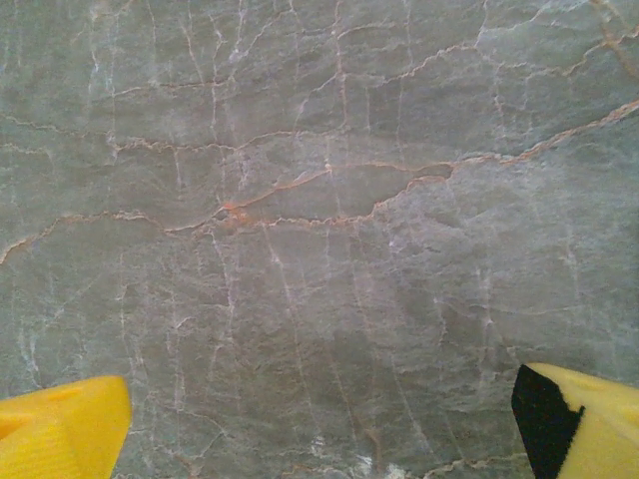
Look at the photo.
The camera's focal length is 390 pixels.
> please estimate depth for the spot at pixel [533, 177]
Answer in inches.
4
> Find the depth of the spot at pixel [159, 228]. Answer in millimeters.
140
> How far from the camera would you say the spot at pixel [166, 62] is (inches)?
6
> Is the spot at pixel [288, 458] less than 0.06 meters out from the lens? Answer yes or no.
No
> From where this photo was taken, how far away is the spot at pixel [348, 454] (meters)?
0.11
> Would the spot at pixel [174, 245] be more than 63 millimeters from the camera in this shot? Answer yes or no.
Yes
